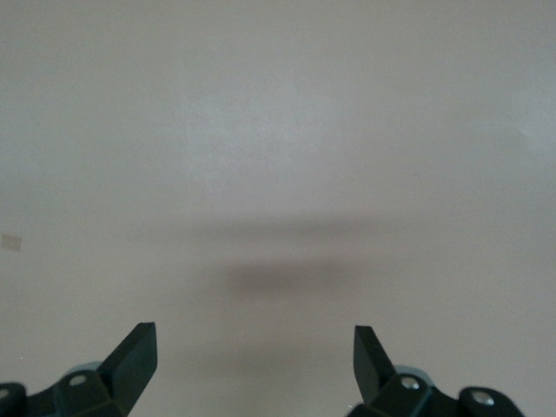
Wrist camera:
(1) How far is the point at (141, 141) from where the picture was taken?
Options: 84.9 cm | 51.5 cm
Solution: 51.5 cm
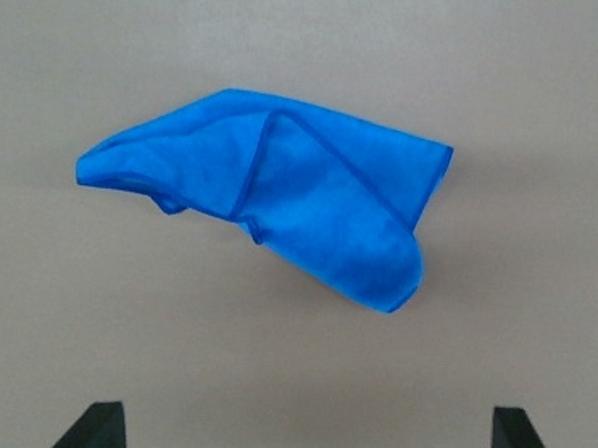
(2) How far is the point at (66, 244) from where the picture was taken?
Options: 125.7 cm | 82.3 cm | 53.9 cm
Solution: 53.9 cm
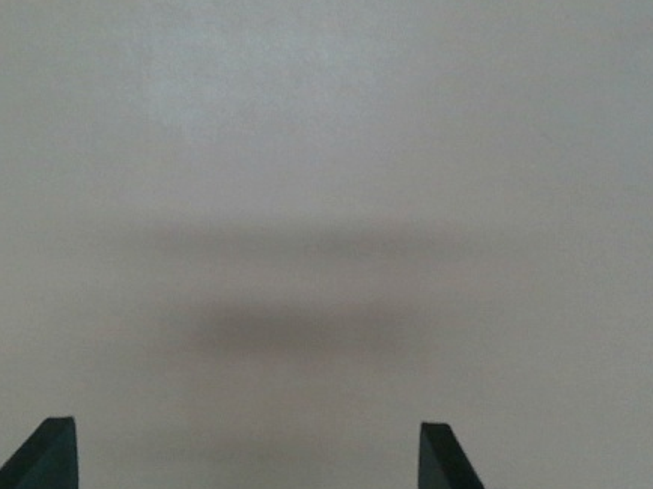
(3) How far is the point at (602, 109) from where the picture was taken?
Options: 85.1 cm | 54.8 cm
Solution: 54.8 cm
